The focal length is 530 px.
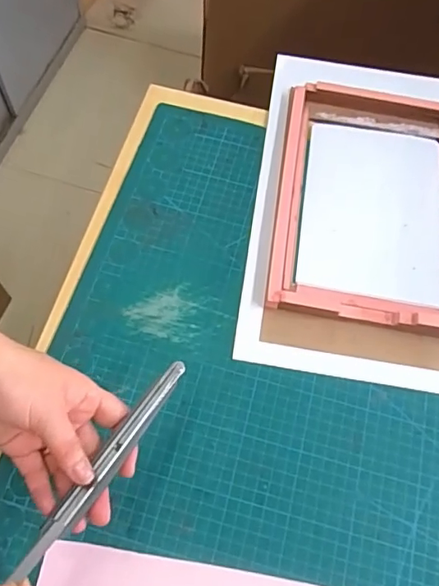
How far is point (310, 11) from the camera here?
111.4cm

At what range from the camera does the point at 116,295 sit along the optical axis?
0.499 m

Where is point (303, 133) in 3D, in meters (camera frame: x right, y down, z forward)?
(0.095, -0.185, 0.592)

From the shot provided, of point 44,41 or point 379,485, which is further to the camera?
point 44,41

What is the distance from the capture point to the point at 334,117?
608 mm

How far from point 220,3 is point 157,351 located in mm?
1025

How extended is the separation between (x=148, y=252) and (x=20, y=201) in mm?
1144

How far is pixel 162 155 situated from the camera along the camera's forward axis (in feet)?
1.892

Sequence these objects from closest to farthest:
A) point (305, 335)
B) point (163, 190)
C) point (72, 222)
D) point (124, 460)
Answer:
point (124, 460)
point (305, 335)
point (163, 190)
point (72, 222)

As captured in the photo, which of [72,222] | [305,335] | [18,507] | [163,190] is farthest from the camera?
[72,222]

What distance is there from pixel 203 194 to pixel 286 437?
0.259 metres

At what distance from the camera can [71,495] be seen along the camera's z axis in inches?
13.91

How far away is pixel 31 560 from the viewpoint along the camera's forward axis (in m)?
0.336

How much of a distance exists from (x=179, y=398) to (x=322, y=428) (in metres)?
0.127

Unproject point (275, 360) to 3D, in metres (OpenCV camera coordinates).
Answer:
(0.050, 0.059, 0.480)

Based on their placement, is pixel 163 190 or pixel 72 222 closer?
pixel 163 190

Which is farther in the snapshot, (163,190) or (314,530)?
(163,190)

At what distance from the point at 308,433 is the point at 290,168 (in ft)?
0.920

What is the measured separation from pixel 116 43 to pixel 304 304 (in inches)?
63.37

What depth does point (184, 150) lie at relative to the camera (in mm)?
581

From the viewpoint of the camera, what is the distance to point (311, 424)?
0.459m

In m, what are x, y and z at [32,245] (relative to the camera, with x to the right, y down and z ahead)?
(-0.553, -0.146, 1.546)

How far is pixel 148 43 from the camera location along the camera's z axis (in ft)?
5.794
